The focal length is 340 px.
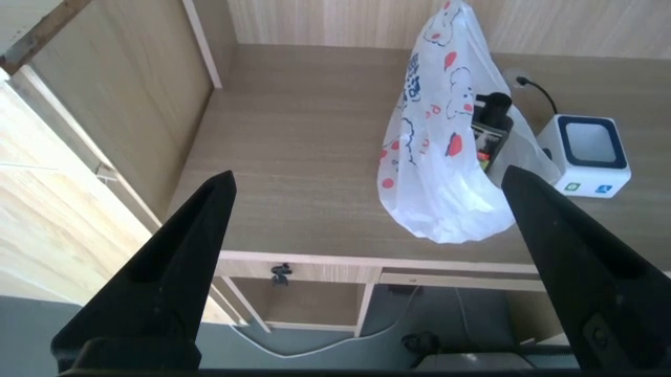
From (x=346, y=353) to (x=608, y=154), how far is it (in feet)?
2.769

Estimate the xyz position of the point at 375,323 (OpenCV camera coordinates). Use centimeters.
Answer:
(13.7, 40.0, 109.7)

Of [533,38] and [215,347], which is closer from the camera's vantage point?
[533,38]

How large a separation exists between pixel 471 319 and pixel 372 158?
79.9 centimetres

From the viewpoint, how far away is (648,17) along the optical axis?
25.68 inches

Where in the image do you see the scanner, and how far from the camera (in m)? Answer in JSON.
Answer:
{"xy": [589, 155], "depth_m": 0.500}

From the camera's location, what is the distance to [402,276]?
568mm

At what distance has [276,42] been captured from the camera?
727mm

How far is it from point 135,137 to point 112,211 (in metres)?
0.110

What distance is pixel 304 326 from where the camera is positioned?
1.026m

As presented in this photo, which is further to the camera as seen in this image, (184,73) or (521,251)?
(184,73)

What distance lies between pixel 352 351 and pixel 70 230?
2.624ft

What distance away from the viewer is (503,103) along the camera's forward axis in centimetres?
44.8

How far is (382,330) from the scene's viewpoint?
3.557 feet

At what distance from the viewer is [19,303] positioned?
1161 mm

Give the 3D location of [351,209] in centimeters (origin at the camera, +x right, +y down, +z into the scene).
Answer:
(2.8, 2.1, 50.9)

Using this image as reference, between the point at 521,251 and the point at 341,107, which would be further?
the point at 341,107

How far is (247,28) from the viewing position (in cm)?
70.3
